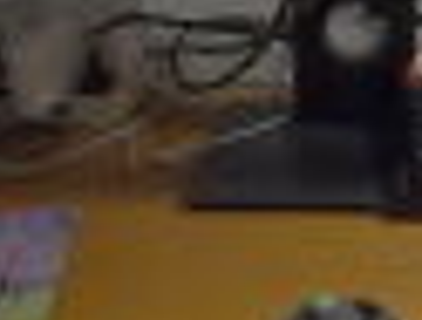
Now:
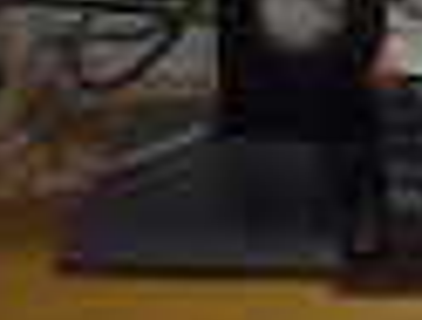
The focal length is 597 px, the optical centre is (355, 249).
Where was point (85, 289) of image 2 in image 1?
[204, 219]
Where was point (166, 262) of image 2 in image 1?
[264, 200]
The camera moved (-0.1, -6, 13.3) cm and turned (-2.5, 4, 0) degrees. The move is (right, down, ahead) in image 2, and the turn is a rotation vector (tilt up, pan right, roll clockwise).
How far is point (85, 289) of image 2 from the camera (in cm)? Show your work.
In image 1: (204, 219)
Lens distortion: too large to triangulate
Depth by eye ≈ 28.2 cm
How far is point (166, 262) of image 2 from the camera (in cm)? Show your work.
In image 1: (264, 200)
Lens distortion: too large to triangulate
Depth by eye ≈ 28.9 cm
